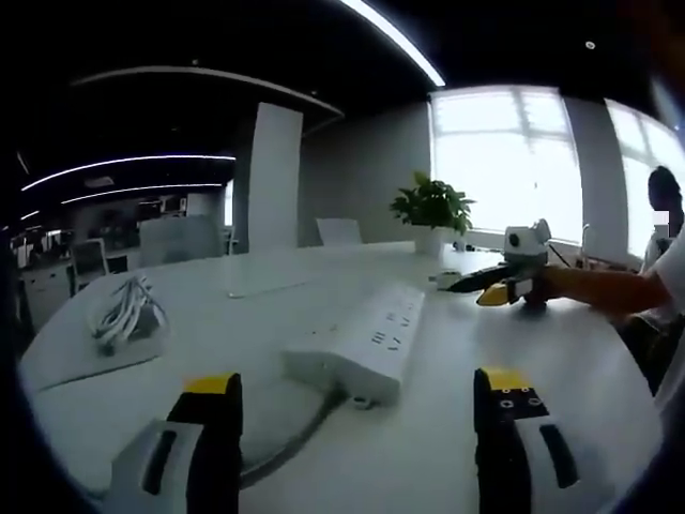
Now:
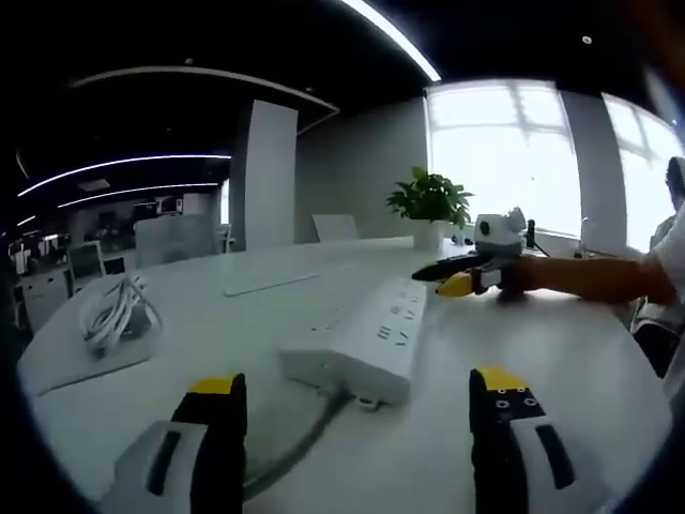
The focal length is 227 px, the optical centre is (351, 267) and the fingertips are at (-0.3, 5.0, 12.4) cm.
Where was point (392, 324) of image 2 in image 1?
[386, 330]
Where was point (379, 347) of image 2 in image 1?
[373, 351]
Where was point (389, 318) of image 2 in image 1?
[384, 324]
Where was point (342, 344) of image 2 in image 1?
[339, 347]
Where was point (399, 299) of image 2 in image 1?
[396, 305]
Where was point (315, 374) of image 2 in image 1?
[314, 373]
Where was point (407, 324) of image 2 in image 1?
[401, 330]
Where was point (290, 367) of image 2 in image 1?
[291, 367]
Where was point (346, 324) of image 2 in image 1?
[344, 328]
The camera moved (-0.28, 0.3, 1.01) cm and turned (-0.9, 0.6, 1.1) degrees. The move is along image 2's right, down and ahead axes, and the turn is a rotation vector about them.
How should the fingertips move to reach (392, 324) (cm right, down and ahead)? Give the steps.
Match in image 1: (386, 330)
Lens distortion: small
Corrected for the turn = (386, 330) rotated by (0.9, -0.6, -1.1) degrees = (385, 325)
Parallax in x = 385 − 392 = -7 px, too small to triangulate
Depth ≈ 16.8 cm
Right of the camera ≈ 3.2 cm
Down from the camera ≈ 4.4 cm
Offset = (right, down, depth) − fingertips = (3.2, 4.4, 16.8) − (-0.3, 5.0, 12.4) = (3.5, -0.6, 4.4) cm
Would the fingertips close on that exact spot? no
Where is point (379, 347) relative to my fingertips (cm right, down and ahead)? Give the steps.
Match in image 1: (373, 351)
Lens distortion: small
Corrected for the turn = (373, 351) rotated by (0.9, -0.6, -1.1) degrees = (372, 346)
Parallax in x = 372 − 379 = -7 px, too small to triangulate
Depth ≈ 13.6 cm
Right of the camera ≈ 1.8 cm
Down from the camera ≈ 5.0 cm
Offset = (right, down, depth) − fingertips = (1.8, 5.0, 13.6) − (-0.3, 5.0, 12.4) = (2.1, 0.0, 1.2) cm
Would the fingertips close on that exact spot? maybe
